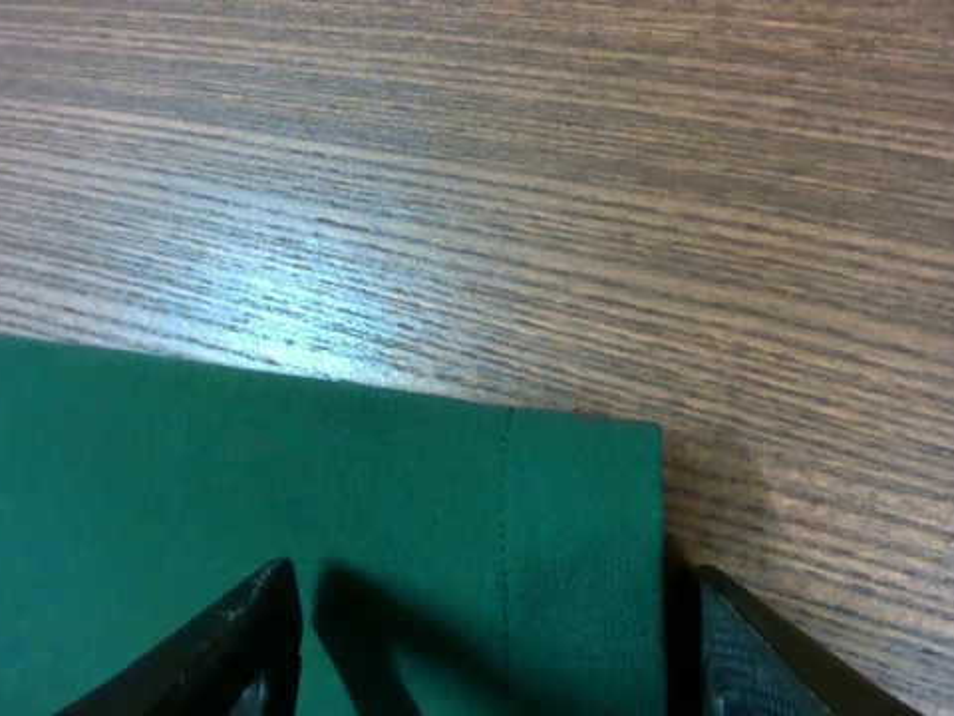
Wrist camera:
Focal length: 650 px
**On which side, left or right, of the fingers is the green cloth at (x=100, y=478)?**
left

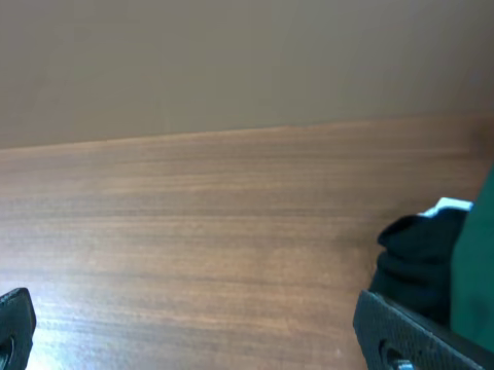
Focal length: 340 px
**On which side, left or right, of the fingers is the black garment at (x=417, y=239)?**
right

